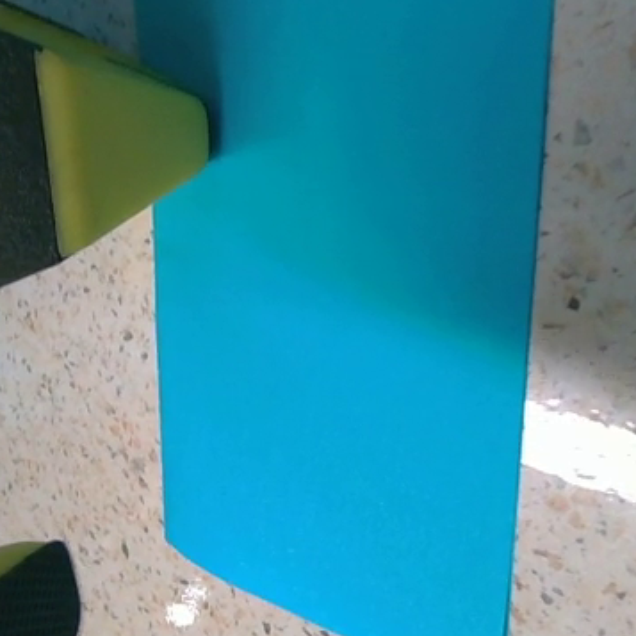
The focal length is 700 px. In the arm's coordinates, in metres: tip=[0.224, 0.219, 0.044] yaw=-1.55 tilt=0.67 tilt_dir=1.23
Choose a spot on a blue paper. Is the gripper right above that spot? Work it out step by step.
Blue paper: at (358, 29)
Spot straight below the gripper: (516, 473)
Error right in the image ≈ -0.032 m
Error up in the image ≈ 0.077 m
Image right, in the arm's axes = (cos(yaw), sin(yaw)) = (cos(-1.55), sin(-1.55)) = (0.021, -1.000)
Image up, in the arm's axes = (-sin(yaw), cos(yaw)) = (1.000, 0.021)
Move = error right · image right + error up · image up = -0.032 · (0.021, -1.000) + 0.077 · (1.000, 0.021) = (0.076, 0.034) m
Target = tip + move = (0.224, 0.219) + (0.076, 0.034) = (0.300, 0.253) m
Distance to move = √(0.076² + 0.034²) = 0.083 m
Lined up (within 0.02 m)? 0.083 ≥ 0.02, so no
